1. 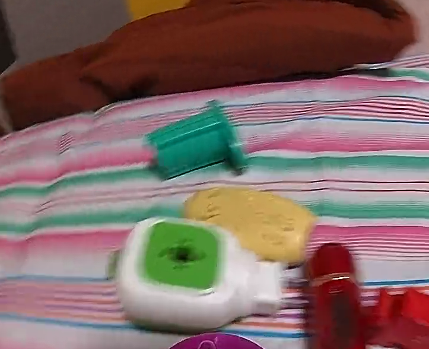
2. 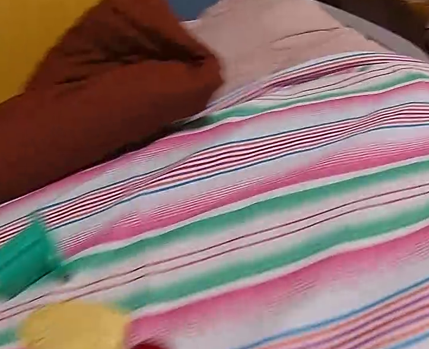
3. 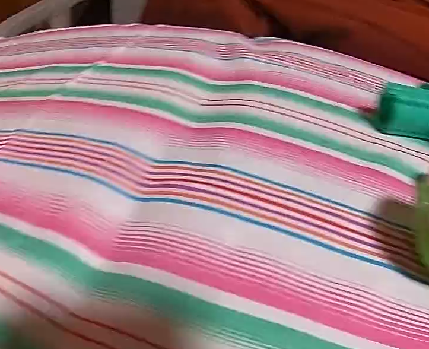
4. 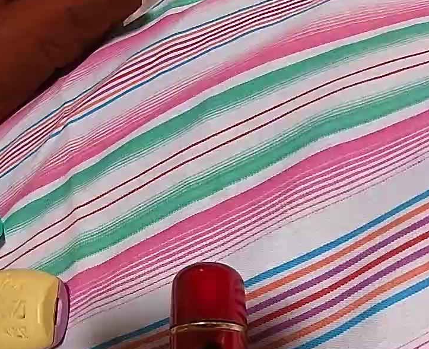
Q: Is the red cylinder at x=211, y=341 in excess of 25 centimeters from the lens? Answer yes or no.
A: No
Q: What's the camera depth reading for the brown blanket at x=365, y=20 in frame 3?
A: Looks like 32.7 centimeters.
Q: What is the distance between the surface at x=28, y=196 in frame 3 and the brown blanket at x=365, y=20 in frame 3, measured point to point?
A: Roughly 33.5 centimeters.
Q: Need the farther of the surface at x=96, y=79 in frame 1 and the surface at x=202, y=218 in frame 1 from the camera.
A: The surface at x=96, y=79 in frame 1, it's more distant.
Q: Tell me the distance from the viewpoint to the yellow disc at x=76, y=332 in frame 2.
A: It's about 17.7 centimeters away.
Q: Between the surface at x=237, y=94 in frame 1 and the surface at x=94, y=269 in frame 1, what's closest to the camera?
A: The surface at x=94, y=269 in frame 1 is in front.
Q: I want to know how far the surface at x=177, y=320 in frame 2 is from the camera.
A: Looks like 19.9 centimeters.
